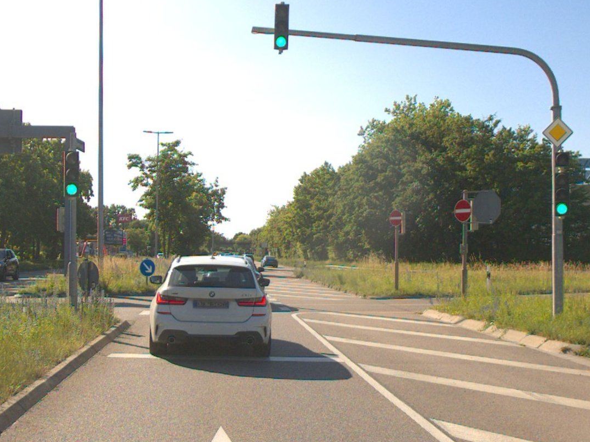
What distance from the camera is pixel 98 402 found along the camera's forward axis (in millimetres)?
8842

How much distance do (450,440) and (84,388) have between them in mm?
4216

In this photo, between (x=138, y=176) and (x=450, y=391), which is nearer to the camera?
(x=450, y=391)

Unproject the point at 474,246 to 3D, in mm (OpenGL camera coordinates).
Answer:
(15008, -2070, -75900)

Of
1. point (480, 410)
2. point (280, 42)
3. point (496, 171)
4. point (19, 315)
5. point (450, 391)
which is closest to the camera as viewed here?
point (480, 410)

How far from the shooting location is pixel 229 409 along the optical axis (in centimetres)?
866

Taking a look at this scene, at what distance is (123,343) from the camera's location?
1458cm

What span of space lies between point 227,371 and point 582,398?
4.33 m

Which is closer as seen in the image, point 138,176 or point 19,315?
point 19,315

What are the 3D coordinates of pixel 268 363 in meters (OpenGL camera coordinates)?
(-0.38, -1.90, -12.41)

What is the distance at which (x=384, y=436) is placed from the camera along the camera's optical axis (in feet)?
24.8

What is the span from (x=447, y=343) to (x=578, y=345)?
7.31 feet

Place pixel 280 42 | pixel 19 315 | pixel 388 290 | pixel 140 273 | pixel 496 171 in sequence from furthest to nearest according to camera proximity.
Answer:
pixel 496 171 > pixel 140 273 > pixel 388 290 > pixel 280 42 > pixel 19 315

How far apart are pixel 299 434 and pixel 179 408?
153 centimetres

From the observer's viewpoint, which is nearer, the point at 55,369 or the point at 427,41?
the point at 55,369

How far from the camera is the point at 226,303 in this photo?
12177 millimetres

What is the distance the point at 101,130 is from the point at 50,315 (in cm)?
2229

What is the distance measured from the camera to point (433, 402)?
947cm

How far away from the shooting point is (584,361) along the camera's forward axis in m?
13.8

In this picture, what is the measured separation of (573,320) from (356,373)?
6710 mm

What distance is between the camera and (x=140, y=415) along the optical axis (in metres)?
8.18

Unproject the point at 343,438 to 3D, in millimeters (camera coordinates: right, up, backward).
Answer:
(404, -1732, -7431)

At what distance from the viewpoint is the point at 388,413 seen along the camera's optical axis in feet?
28.8
